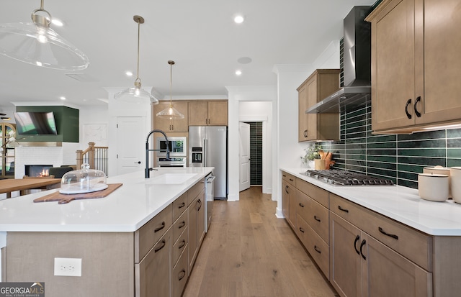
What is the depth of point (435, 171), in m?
1.202
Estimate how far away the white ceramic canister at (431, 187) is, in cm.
112.8
